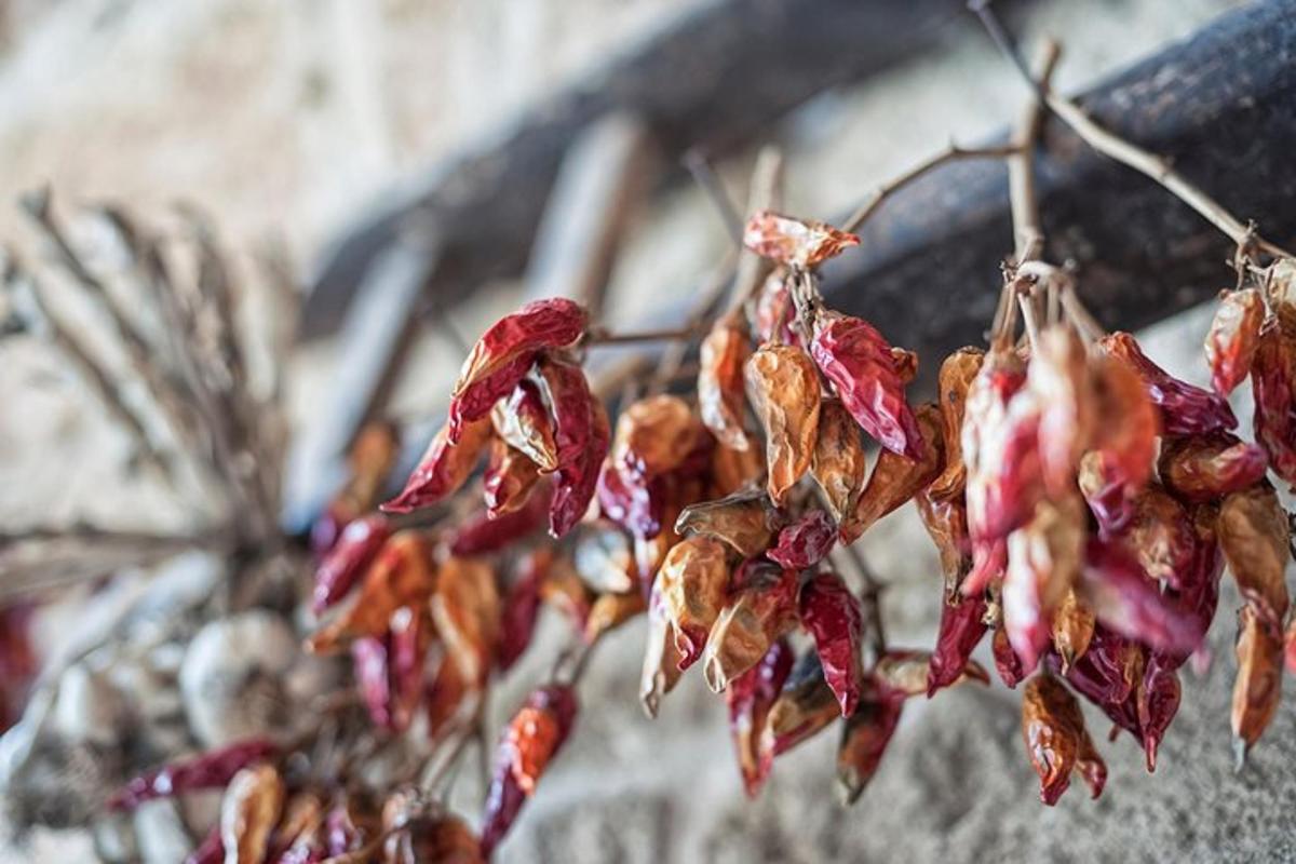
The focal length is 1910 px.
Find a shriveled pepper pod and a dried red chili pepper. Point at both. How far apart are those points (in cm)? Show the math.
Shriveled pepper pod: at (193, 773), depth ≈ 68.4 cm
Dried red chili pepper: at (1041, 574), depth ≈ 44.3 cm
Difference in the image plane ≈ 27.0 cm
Depth difference = 68.4 − 44.3 = 24.1 cm
Total distance = √(difference in the image plane² + depth difference²) = √(27.0² + 24.1²) = 36.2 cm
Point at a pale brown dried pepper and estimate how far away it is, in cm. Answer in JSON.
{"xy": [1255, 679], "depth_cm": 48.2}
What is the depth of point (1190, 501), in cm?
50.6
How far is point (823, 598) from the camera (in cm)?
55.2
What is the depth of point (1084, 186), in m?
0.656
